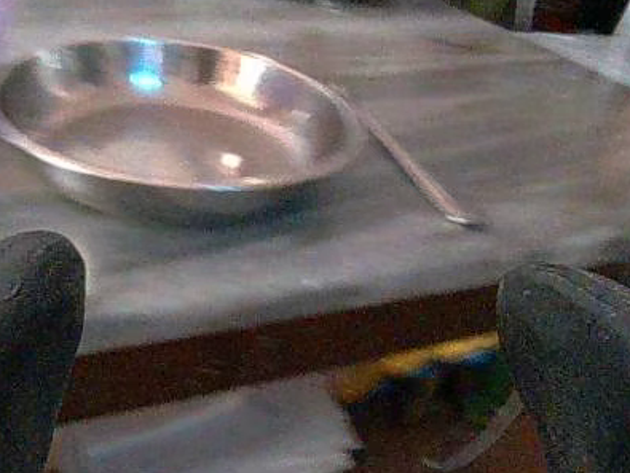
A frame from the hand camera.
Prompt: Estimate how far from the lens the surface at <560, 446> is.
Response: Approximately 3.4 inches

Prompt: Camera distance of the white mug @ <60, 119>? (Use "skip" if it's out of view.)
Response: skip

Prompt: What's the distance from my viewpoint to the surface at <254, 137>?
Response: Approximately 12.4 inches

